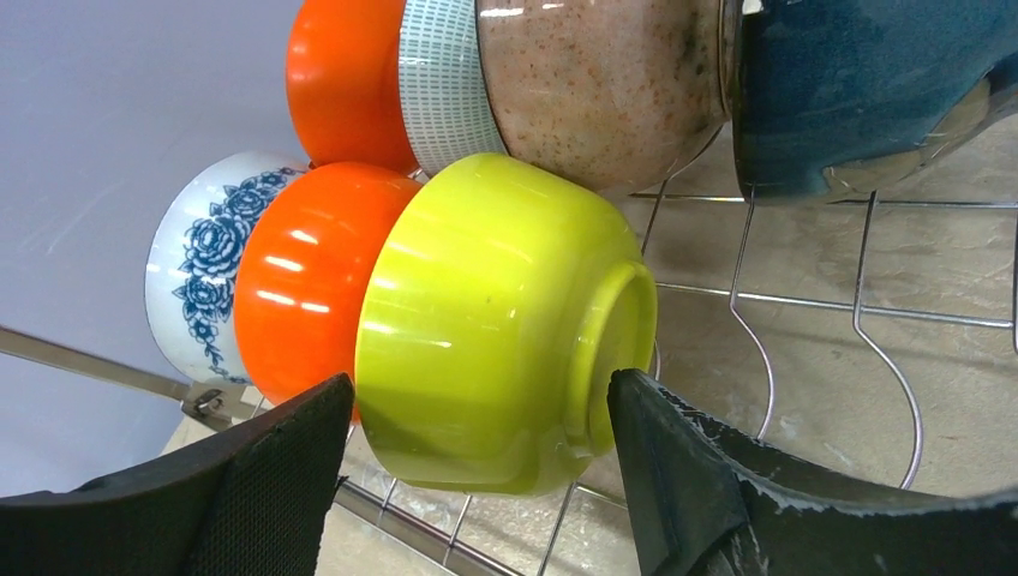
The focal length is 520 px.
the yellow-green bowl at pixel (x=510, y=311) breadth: 0.07 m
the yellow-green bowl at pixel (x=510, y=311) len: 0.09 m
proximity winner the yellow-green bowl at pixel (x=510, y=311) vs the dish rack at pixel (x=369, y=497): the yellow-green bowl
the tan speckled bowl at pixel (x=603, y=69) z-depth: 0.15 m
